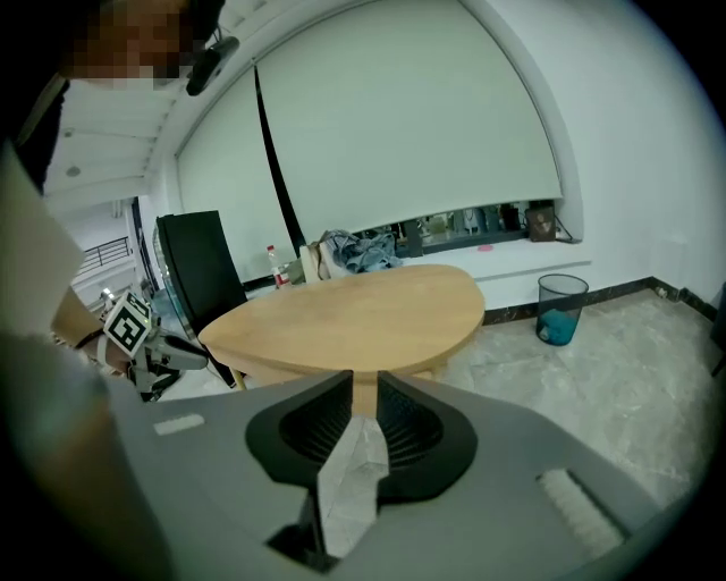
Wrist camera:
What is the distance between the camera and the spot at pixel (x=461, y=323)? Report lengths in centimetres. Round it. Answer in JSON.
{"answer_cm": 23}

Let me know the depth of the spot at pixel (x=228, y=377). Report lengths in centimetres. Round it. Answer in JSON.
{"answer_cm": 80}

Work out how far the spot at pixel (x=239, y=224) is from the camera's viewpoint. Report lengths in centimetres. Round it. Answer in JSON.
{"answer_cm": 128}

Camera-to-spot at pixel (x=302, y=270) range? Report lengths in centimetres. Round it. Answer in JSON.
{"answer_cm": 109}

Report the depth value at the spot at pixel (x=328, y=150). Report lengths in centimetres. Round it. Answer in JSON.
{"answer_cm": 91}

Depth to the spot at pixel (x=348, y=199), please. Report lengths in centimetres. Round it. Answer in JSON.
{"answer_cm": 101}

